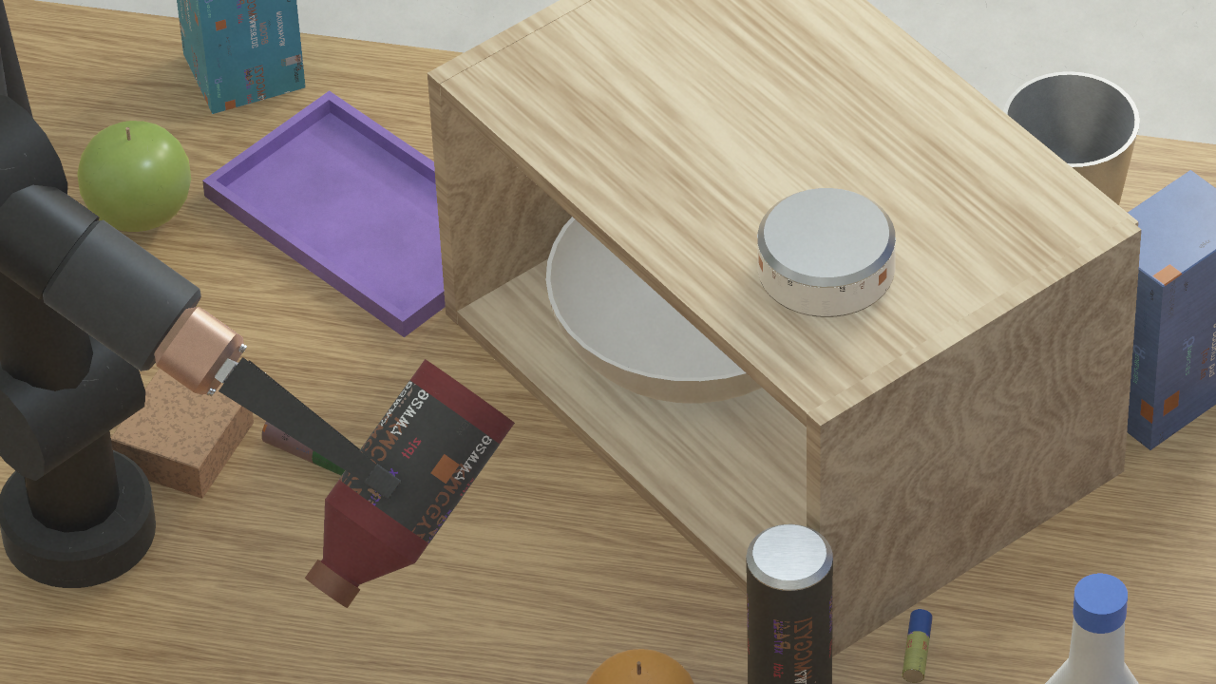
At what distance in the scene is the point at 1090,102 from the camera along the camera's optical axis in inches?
130.94

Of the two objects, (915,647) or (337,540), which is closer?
(337,540)

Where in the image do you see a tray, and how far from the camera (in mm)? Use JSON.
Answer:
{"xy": [344, 208], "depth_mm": 3396}

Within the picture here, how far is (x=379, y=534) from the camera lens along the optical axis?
276.8cm

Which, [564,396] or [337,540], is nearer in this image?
[337,540]

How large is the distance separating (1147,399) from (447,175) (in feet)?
1.577

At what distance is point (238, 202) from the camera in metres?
3.385

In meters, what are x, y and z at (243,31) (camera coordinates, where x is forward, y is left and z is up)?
(3.423, 0.255, 0.217)

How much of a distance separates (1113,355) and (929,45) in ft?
4.757

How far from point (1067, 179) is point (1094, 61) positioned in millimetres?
1454

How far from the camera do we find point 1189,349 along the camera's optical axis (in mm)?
3181

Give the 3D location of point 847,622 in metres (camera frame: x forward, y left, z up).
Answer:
(3.100, -0.152, -0.178)

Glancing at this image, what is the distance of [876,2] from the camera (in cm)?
458.0

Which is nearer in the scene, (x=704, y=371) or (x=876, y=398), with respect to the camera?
(x=876, y=398)

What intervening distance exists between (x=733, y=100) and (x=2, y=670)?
1.944ft

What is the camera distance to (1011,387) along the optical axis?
3.059 m

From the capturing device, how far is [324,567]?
109.69 inches

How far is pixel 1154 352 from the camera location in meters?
3.158
